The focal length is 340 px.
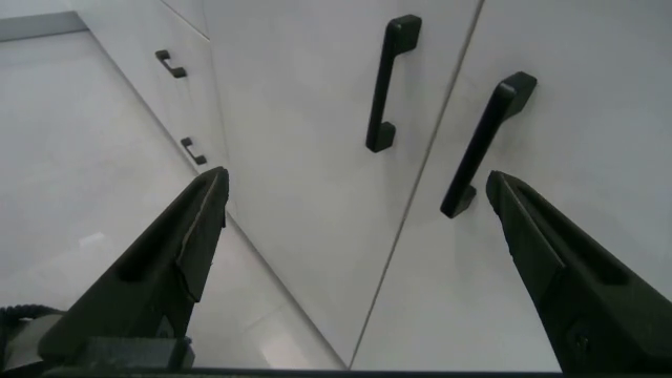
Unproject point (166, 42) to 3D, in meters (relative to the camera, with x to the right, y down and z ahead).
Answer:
(-0.301, -0.266, 0.619)

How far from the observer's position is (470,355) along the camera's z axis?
0.300 m

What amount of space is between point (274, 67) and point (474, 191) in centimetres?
24.0

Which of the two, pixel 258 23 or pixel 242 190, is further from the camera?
pixel 242 190

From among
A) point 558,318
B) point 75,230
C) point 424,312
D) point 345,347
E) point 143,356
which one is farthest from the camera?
point 75,230

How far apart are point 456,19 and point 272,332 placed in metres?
0.727

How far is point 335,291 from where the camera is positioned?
0.458m

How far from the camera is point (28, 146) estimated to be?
1.135 metres

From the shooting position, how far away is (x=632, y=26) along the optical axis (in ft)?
0.447

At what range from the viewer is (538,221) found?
96 millimetres

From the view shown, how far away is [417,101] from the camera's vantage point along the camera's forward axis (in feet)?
0.774

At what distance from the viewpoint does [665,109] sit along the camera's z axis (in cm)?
13.9

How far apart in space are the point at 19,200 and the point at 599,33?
51.55 inches

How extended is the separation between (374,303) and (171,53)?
1.832ft

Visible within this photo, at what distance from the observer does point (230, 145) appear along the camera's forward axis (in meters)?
0.560

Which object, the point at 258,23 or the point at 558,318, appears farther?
the point at 258,23

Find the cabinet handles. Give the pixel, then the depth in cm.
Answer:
[484, 144], 18.6 cm

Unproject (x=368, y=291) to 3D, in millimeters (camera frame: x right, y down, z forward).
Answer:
(41, 118, 392)
